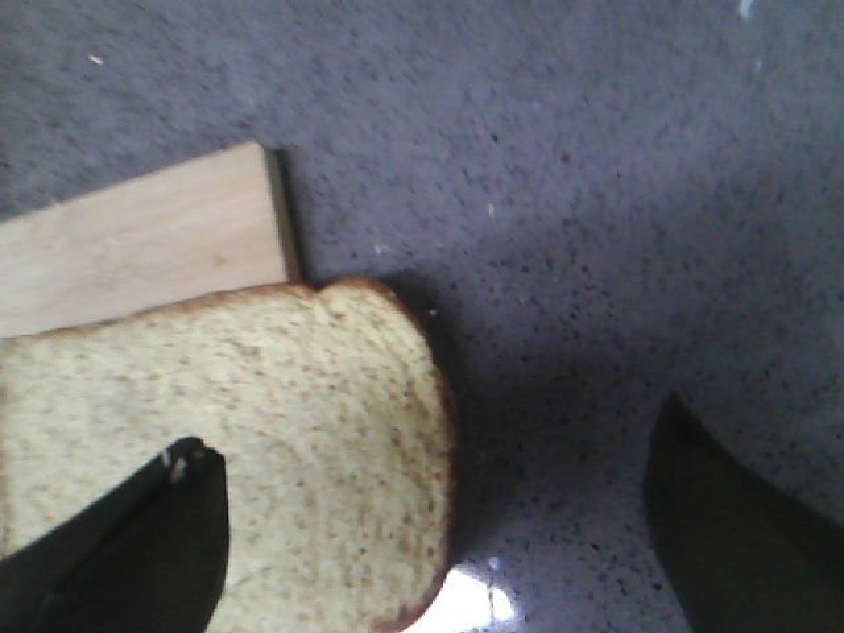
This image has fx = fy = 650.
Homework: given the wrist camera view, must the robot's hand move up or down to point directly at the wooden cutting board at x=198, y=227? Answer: Up
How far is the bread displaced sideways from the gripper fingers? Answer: 3.6 cm left
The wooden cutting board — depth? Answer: 23.5 cm
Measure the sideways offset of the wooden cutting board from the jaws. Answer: 8.3 cm left
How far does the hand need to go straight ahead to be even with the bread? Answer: 7.8 cm
